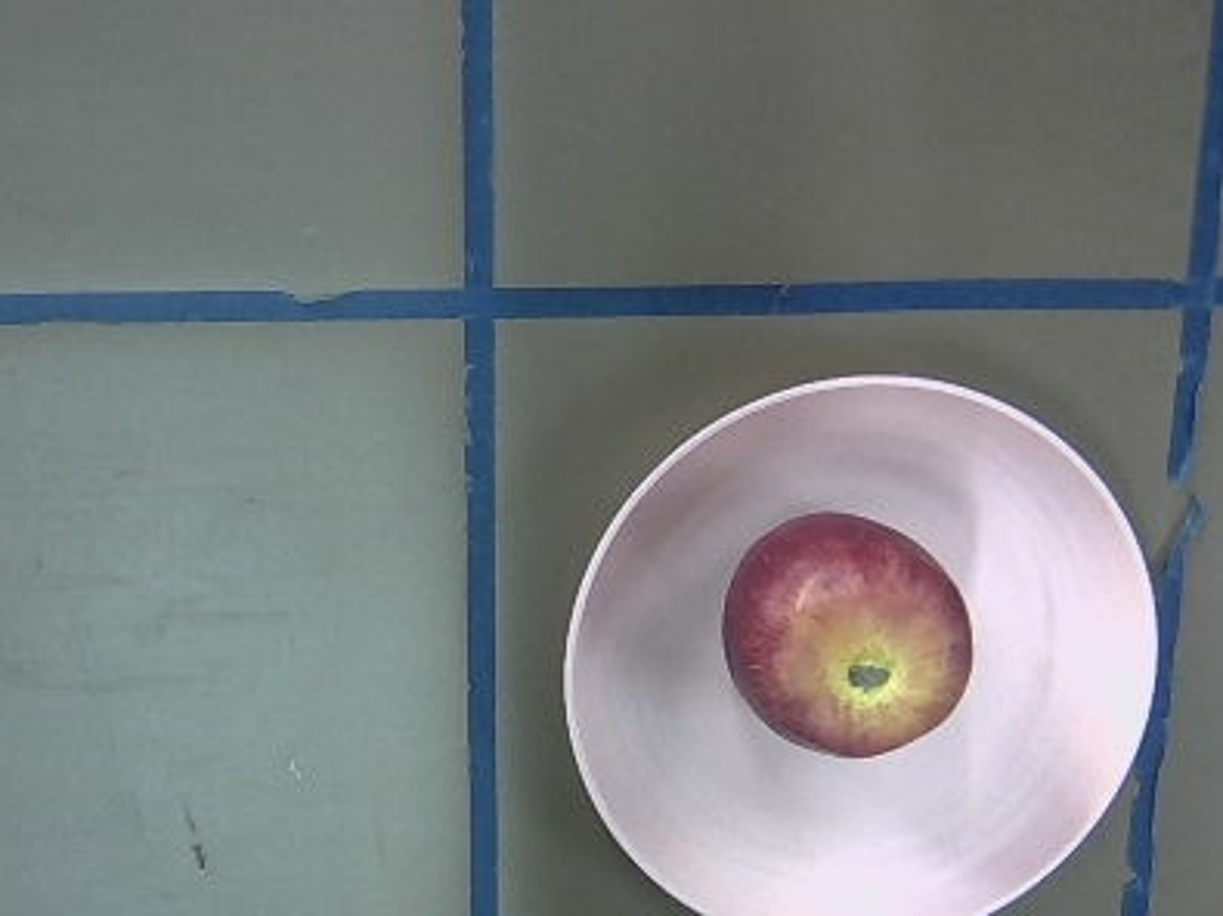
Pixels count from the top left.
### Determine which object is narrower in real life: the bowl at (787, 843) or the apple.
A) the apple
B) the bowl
A

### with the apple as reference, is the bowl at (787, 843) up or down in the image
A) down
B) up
A

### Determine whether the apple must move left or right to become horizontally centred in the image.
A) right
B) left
B

